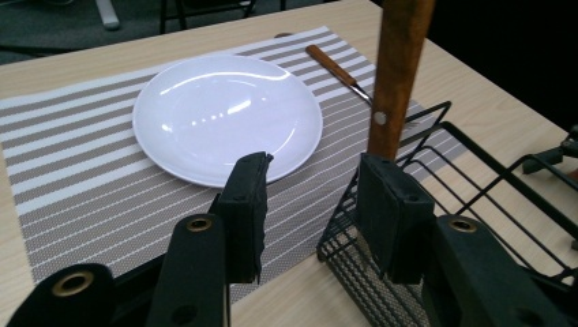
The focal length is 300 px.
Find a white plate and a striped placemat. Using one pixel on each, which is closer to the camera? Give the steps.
White plate: at (225, 106), depth ≈ 34.1 cm
Striped placemat: at (102, 203), depth ≈ 25.5 cm
Compare the depths: 25.5 < 34.1
Closer: striped placemat
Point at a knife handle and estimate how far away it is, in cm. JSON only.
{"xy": [315, 52], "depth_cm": 43.0}
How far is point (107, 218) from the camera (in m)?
0.248
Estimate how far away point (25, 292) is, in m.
0.208
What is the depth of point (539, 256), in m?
0.289
